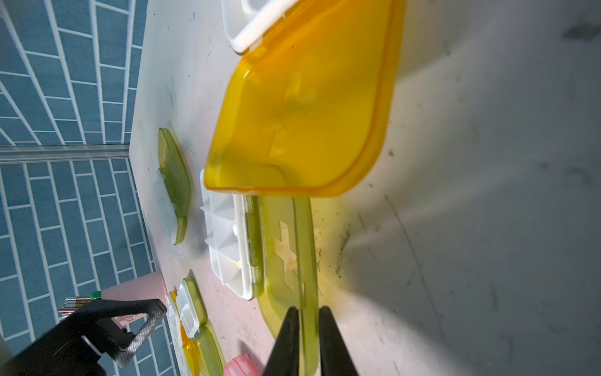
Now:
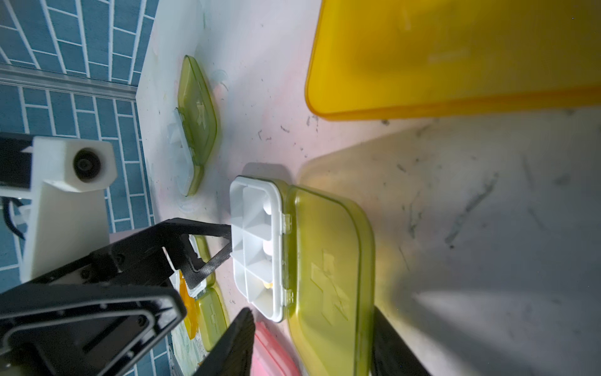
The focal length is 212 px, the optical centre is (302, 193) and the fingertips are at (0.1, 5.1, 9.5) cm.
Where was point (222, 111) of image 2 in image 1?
[192, 171]
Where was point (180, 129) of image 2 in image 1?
[163, 187]
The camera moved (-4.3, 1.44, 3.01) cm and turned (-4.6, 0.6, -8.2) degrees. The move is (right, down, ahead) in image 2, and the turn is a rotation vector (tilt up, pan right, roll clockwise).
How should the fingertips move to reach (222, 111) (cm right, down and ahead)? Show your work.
In image 1: (192, 171)
Lens distortion: small
With the camera's turn undone = (192, 171) rotated by (4.6, -0.6, 8.2) degrees = (193, 137)
Parallax in x = 193 - 222 = -29 px
Pixels from centre = 193 - 302 = -109 px
Depth = (focal length * move right - pixels from centre * move ahead) / parallax = (212 * (-4.3) - (-109) * 3.01) / (-29) = (-911.6 - (-328.09)) / (-29) = -583.51 / (-29) = 20.1 cm
Right of the camera: about -7.7 cm
Down from the camera: about -7.3 cm
Offset = (right, down, depth) - fingertips = (-7.7, -7.3, 20.1) - (0.1, 5.1, 9.5) = (-7.8, -12.4, 10.6) cm
Between the fingers? no
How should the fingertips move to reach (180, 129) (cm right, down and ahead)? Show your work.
In image 1: (163, 187)
Lens distortion: small, but non-square pixels can throw off triangulation
Depth by eye: about 26.3 cm
Right of the camera: about -15.2 cm
Down from the camera: about -7.4 cm
Offset = (right, down, depth) - fingertips = (-15.2, -7.4, 26.3) - (0.1, 5.1, 9.5) = (-15.3, -12.5, 16.8) cm
Between the fingers? no
